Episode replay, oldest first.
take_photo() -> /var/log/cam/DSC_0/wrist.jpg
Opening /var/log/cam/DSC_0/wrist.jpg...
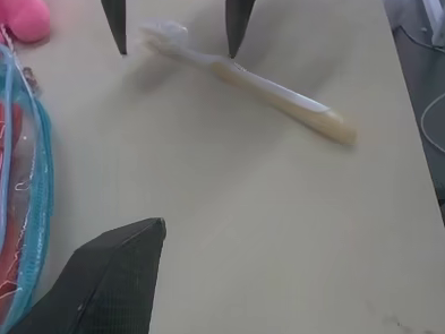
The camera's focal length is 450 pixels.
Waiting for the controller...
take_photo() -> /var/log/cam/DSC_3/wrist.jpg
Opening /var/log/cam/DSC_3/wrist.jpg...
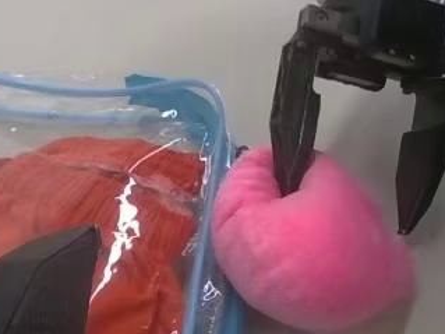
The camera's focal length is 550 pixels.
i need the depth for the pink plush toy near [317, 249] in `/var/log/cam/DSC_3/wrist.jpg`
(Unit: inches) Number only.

7.7

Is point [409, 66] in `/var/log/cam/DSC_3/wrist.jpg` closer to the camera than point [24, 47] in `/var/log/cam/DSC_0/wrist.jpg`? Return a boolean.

True

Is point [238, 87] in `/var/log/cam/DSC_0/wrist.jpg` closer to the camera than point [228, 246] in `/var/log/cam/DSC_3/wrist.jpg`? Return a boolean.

False

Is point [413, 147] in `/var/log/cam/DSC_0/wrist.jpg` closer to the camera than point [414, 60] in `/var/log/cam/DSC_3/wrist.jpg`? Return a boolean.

False

